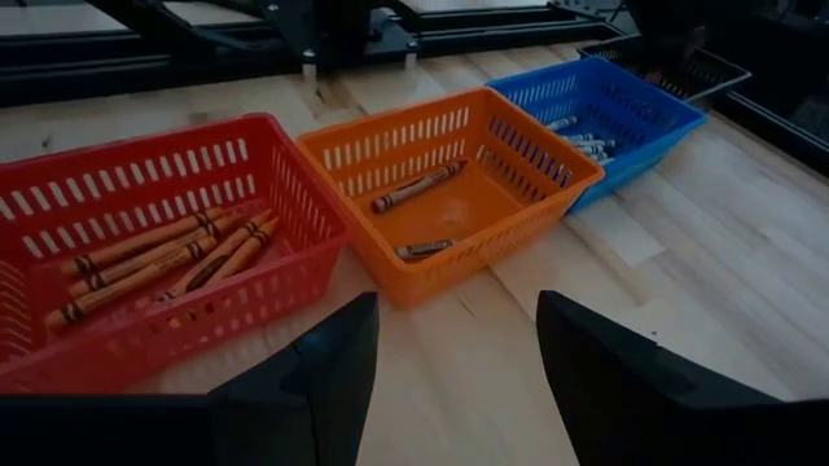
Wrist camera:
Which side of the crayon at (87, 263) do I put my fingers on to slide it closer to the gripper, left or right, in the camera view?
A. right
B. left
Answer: B
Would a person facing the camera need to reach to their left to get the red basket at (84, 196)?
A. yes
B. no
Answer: B
